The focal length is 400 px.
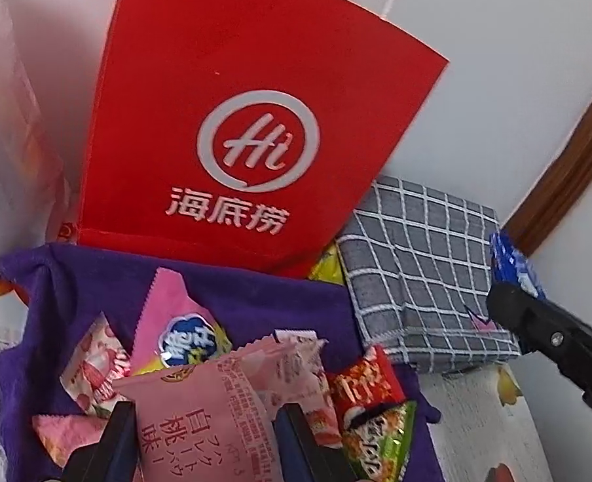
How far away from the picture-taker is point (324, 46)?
236mm

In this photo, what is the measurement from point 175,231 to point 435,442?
1.077 feet

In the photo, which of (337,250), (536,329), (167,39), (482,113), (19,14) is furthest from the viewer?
(482,113)

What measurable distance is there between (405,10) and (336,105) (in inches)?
6.90

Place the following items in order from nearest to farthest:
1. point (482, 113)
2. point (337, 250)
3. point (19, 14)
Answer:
point (19, 14) → point (337, 250) → point (482, 113)

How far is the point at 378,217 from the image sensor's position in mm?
468

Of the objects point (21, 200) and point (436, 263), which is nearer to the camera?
point (21, 200)

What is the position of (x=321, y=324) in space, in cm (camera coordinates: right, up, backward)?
(2.6, -8.0, -38.4)

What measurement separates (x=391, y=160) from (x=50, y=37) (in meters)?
0.392

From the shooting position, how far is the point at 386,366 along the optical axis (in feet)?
1.138

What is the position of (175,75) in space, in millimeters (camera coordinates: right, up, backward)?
(-66, 102, -221)

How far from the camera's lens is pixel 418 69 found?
26.8 cm

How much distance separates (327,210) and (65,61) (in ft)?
0.846

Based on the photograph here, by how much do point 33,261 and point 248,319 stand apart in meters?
0.189

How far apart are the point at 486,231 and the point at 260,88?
460 mm

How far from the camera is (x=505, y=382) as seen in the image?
51.0cm

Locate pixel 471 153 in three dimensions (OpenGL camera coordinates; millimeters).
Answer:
(246, 127, -517)

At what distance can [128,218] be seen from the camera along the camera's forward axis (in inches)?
11.39

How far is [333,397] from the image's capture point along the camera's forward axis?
0.321 meters

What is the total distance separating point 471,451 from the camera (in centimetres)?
38.2

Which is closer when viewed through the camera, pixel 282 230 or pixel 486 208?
pixel 282 230

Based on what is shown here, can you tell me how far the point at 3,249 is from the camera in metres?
0.242

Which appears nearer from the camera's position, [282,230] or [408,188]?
[282,230]
